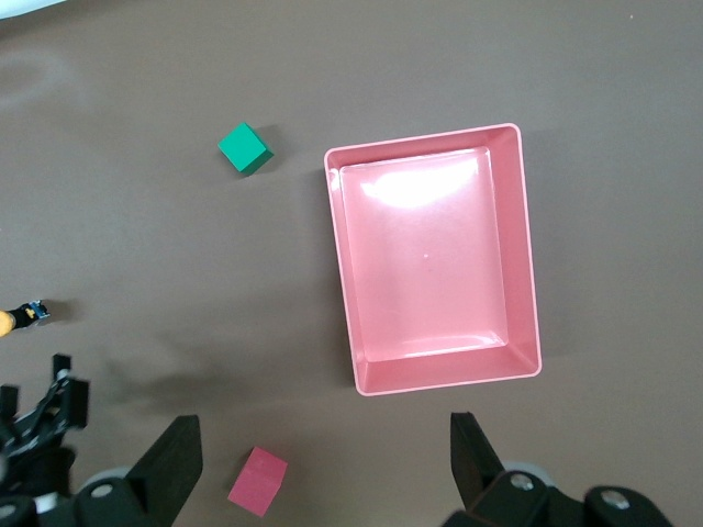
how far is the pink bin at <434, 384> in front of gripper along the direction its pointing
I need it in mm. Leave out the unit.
383
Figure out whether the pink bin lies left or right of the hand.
right
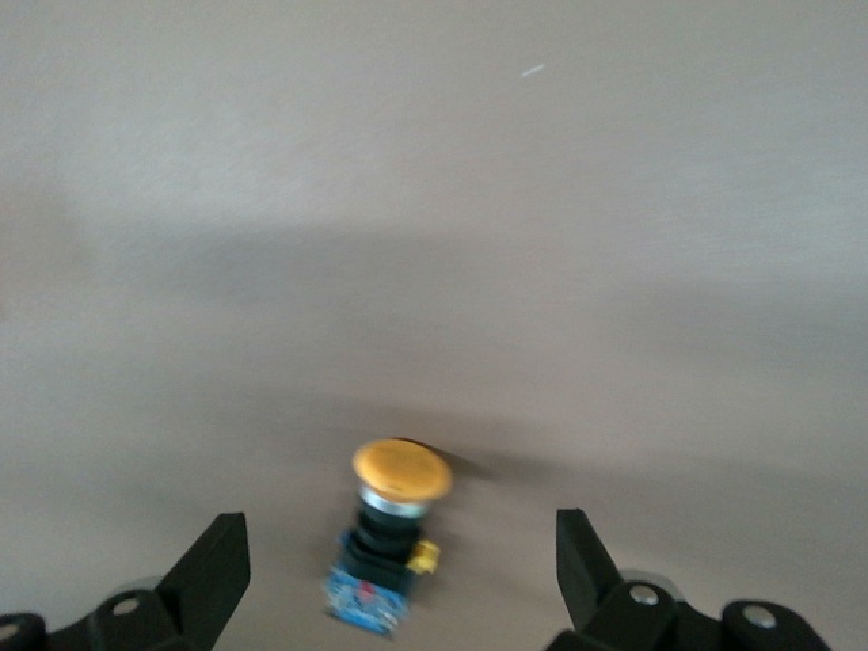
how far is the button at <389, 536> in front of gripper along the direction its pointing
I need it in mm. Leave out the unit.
51
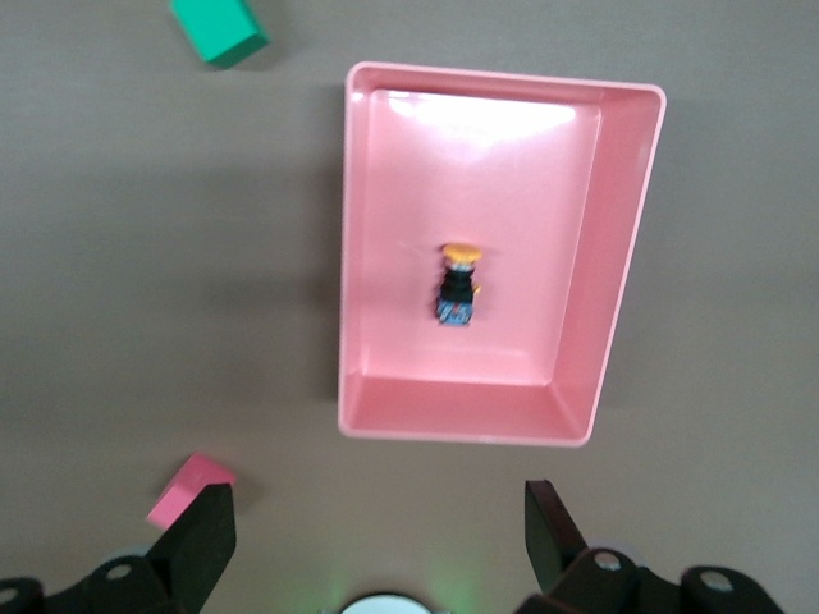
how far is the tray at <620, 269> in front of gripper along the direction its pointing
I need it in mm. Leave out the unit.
274
